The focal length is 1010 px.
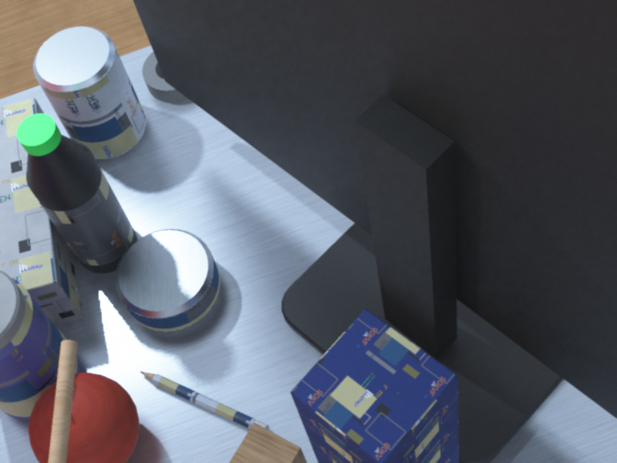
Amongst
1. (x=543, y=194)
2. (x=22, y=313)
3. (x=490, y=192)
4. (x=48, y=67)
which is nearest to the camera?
(x=543, y=194)

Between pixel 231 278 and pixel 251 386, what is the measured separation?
10.3cm

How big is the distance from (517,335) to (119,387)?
0.303 m

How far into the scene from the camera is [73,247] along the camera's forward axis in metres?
0.858

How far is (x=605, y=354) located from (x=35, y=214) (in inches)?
18.88

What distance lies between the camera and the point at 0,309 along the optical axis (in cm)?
72.8

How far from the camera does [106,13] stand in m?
2.190

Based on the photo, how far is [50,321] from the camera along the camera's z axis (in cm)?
79.2

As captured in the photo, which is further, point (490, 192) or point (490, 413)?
point (490, 413)

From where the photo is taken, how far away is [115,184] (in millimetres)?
940

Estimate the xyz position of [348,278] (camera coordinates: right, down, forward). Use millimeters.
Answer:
(33, 40, 845)

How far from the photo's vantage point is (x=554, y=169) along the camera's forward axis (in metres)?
0.520

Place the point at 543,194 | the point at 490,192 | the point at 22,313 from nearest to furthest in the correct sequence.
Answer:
the point at 543,194 → the point at 490,192 → the point at 22,313

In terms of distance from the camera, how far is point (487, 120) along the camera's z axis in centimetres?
53.5

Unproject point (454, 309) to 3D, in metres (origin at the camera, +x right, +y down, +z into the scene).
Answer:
(0.110, 0.058, 0.756)

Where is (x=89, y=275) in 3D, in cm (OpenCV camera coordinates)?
(-19.5, 3.9, 89.3)

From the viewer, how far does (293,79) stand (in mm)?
685

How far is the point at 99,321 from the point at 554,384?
383 millimetres

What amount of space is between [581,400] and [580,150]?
0.342m

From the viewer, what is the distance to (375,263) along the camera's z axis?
849mm

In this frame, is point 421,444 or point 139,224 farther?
point 139,224

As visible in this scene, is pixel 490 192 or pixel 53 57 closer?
pixel 490 192

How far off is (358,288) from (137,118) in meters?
0.274
